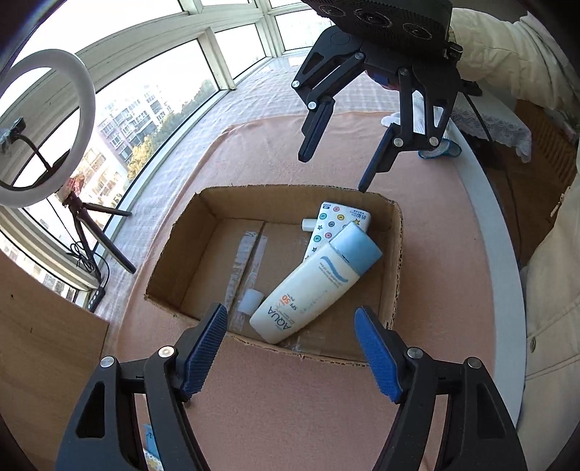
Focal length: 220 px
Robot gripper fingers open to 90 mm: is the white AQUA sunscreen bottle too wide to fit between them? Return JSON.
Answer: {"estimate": false}
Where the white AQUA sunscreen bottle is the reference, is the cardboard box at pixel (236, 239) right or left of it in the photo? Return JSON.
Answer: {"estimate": "left"}
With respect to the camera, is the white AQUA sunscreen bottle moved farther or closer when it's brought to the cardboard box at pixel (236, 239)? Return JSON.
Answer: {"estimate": "farther"}
